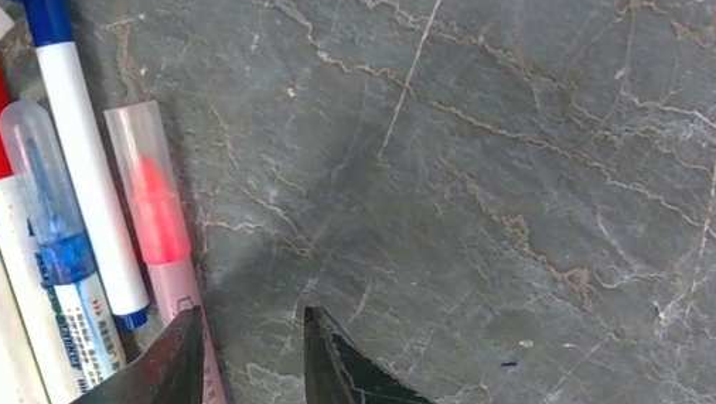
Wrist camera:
The distance between the lens and point (x=171, y=41) is 144 mm.
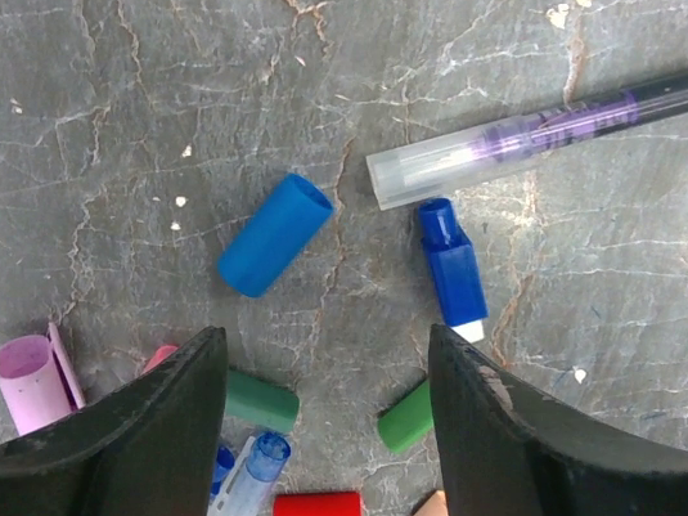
The distance between the lens and point (x=125, y=288) is 157 mm.
